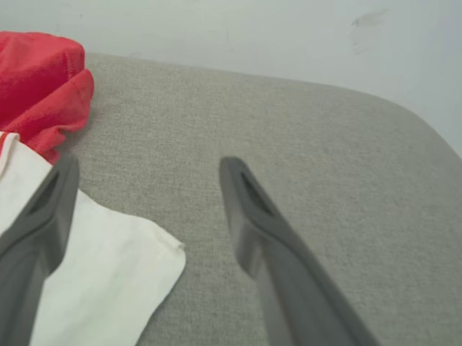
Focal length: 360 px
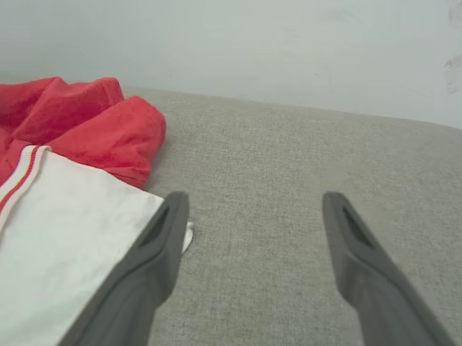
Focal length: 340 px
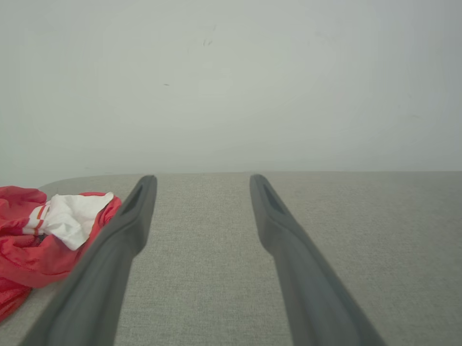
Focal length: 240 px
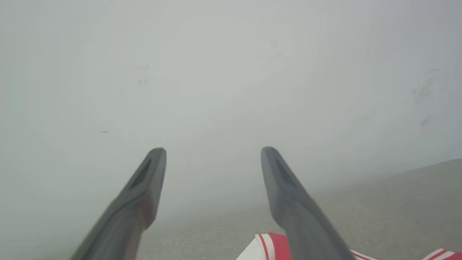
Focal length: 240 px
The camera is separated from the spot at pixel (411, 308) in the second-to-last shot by 232 millimeters.
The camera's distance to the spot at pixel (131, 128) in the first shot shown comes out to 272 millimeters.
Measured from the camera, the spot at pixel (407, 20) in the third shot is 547 millimeters away.
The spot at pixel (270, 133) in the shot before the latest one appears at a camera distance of 650 millimeters.
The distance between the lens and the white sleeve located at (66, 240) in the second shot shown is 204 millimeters.
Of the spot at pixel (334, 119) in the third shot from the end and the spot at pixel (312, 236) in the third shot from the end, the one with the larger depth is the spot at pixel (334, 119) in the third shot from the end.
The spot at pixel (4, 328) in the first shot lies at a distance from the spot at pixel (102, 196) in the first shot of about 164 millimeters.
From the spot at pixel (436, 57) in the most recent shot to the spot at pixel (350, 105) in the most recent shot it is 289 millimeters.
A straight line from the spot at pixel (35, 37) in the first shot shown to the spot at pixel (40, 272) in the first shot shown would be 234 millimeters long.
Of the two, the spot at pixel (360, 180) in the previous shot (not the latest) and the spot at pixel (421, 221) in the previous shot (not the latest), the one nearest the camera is the spot at pixel (421, 221) in the previous shot (not the latest).
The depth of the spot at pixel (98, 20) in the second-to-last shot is 503 millimeters.
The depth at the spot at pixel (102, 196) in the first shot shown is 216 millimeters.
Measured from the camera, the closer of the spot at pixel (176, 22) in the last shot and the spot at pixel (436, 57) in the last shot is the spot at pixel (176, 22) in the last shot.
